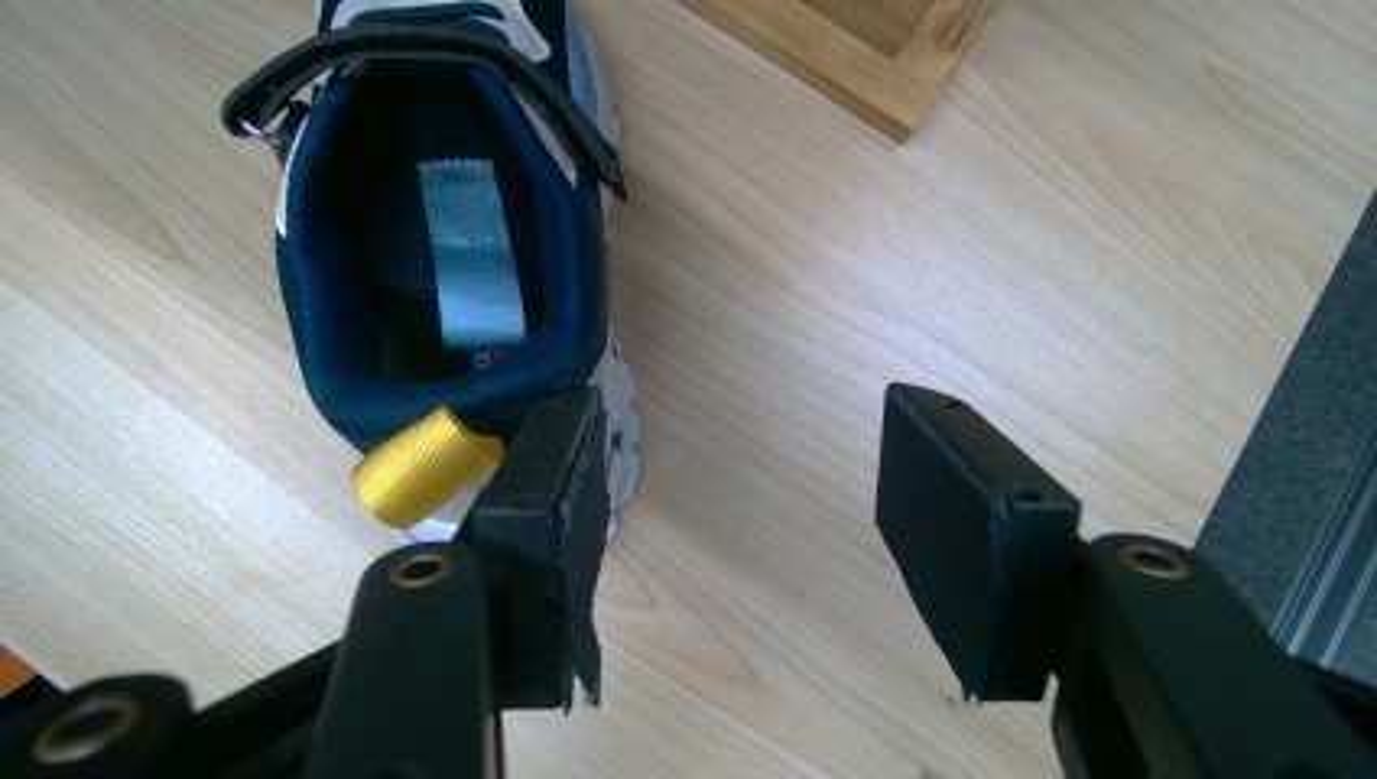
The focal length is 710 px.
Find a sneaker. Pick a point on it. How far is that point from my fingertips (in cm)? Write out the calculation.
Where the fingertips would meet: pixel (743, 430), depth: about 11.2 cm
Sneaker: pixel (446, 137), depth: about 19.4 cm
Ahead = object depth - fingertip depth = 19.4 - 11.2 = 8.2 cm
Right of the fingertips: about -7.5 cm
Down from the fingertips: about -7.6 cm
Distance = sqrt(ahead^2 + right^2 + down^2) = sqrt(8.2^2 + (-7.5)^2 + (-7.6)^2) = 13.5 cm
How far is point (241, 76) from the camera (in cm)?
25.0
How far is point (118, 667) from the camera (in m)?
0.211
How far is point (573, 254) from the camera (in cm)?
16.3
